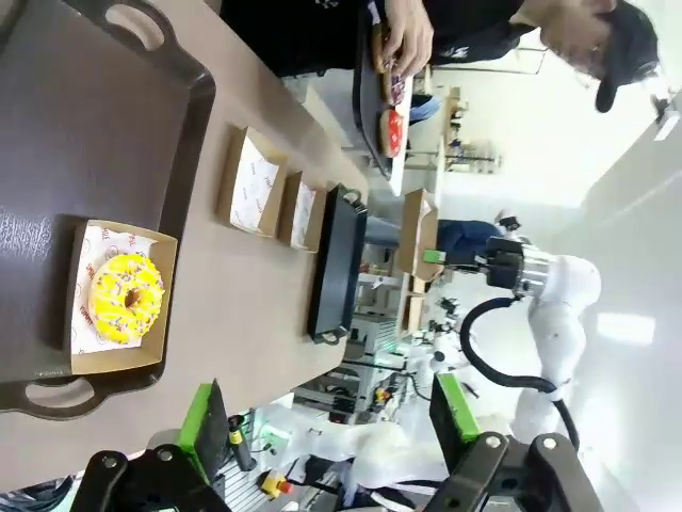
Find out if point <327, 256> is farther than 1.4 metres from the camera
no
Need to know the nearer one: point <670, 234> or point <230, 462>.
point <230, 462>
If I'm looking through this camera, how far away is point <535, 211>?
approximately 4.335 metres
Let me know the depth of point <141, 63>.
approximately 0.345 metres
Now determine: point <290, 415> or point <512, 198>, which is farther from the camera?
point <512, 198>
If you stretched a string from point <230, 462> straight to point <535, 211>, how long would it be?
approximately 4.528 metres
